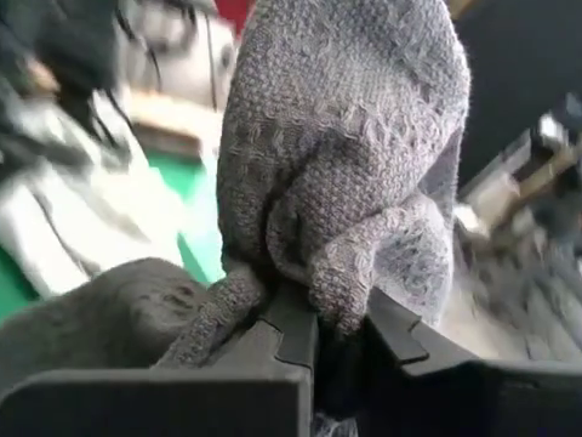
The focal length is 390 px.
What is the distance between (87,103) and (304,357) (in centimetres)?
59.4

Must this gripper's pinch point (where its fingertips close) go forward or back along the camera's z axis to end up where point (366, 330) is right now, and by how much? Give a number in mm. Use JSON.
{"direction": "back", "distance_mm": 28}

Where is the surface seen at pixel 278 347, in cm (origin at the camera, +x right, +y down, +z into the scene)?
(-0.2, 2.1, 6.4)

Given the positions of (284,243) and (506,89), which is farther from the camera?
(506,89)

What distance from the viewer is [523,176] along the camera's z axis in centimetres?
340.0

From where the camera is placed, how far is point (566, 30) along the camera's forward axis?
5.167ft

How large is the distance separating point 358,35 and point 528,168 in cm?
388.3

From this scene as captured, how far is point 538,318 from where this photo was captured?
119.79 inches

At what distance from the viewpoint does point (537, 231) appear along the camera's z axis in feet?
10.611

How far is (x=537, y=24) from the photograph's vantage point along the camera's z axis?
1.601 m

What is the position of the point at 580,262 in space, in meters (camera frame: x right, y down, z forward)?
(2.144, 0.329, 2.904)

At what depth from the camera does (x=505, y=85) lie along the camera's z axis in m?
1.744

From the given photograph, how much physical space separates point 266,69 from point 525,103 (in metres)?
2.022

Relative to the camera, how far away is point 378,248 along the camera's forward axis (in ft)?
0.304

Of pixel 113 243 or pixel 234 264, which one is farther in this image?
pixel 113 243

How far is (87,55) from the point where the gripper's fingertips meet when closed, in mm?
533

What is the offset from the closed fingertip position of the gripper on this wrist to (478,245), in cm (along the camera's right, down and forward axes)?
(172.0, 23.4, 351.8)

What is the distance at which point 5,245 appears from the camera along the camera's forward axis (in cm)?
40.5

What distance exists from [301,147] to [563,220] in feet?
12.085

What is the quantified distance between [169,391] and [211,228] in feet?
1.943

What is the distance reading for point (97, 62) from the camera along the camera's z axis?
51.5 centimetres

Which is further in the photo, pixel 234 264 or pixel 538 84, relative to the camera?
pixel 538 84

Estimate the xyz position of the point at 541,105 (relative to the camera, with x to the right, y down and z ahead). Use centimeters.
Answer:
(110.6, -50.1, 173.2)

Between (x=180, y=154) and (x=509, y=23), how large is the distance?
161.8cm

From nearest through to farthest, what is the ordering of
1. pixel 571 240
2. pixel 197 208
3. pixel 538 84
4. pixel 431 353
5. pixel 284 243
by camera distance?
pixel 431 353 → pixel 284 243 → pixel 197 208 → pixel 538 84 → pixel 571 240

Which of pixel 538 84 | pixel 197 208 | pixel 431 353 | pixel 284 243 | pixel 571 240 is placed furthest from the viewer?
pixel 571 240

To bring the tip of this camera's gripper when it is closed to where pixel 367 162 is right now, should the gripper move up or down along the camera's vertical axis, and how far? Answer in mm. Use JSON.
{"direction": "up", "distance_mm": 32}
